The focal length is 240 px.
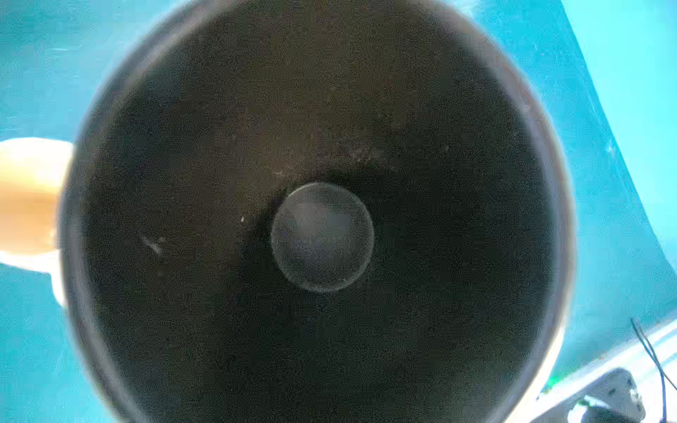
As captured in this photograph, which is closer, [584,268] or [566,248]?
[566,248]

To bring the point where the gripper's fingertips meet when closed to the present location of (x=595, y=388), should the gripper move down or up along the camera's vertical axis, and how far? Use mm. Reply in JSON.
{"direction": "down", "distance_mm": 160}

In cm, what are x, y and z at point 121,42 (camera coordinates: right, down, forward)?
(-24.7, -20.7, 27.7)

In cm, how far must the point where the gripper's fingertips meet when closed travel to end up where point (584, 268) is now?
46.3

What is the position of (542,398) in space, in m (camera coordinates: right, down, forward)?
(0.292, 0.216, 0.329)

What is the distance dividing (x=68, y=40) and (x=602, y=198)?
75.0 cm

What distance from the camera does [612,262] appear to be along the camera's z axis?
1.205 ft

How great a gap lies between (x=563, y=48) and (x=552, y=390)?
499mm

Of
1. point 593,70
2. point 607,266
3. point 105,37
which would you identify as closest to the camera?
point 105,37

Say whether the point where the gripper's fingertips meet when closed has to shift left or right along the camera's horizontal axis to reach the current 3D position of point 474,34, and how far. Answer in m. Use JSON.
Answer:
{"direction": "right", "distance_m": 0.032}

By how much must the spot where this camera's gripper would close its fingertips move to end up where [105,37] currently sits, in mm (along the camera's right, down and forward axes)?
(-264, -262, 181)

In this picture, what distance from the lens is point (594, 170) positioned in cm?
37.9

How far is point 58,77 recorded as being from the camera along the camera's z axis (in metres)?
0.263

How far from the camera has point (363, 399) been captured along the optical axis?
7.1 cm

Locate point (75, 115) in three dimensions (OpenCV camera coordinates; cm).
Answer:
(-28.6, -12.2, 26.2)

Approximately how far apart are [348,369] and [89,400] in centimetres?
32.1

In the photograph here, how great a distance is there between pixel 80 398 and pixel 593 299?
0.663 meters

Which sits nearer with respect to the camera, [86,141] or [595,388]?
[86,141]

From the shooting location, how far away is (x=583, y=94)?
0.390 metres

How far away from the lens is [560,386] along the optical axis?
1.100ft

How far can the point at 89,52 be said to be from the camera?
10.66 inches

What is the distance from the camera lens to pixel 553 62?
1.263ft

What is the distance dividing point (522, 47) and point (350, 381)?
0.528 meters

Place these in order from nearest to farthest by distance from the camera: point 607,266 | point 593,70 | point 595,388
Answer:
point 595,388
point 607,266
point 593,70

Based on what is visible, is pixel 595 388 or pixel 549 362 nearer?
pixel 549 362

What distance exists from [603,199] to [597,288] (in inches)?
5.23

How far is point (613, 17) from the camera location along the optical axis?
0.372 meters
